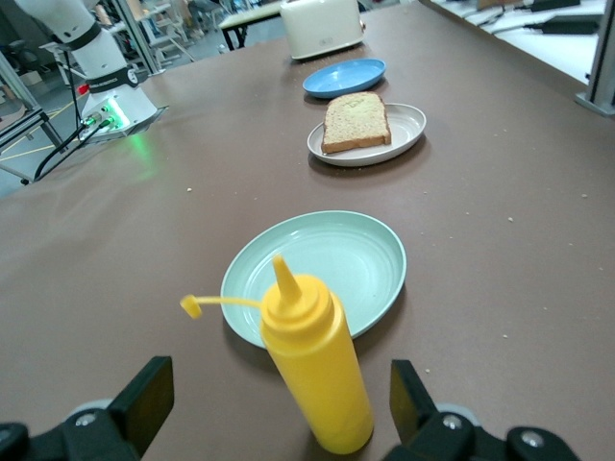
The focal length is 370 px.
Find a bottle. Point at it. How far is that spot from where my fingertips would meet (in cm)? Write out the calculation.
Where the fingertips would meet: pixel (285, 367), depth: about 16.4 cm
Bottle: pixel (304, 327), depth: about 18.1 cm
Ahead = object depth - fingertip depth = 18.1 - 16.4 = 1.7 cm
Right of the fingertips: about 0.8 cm
Down from the fingertips: about -1.4 cm
Total distance = sqrt(ahead^2 + right^2 + down^2) = sqrt(1.7^2 + 0.8^2 + (-1.4)^2) = 2.3 cm
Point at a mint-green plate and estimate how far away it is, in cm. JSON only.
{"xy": [351, 250], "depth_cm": 42.7}
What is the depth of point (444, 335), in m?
0.323
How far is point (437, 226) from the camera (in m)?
0.434
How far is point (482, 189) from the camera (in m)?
0.465
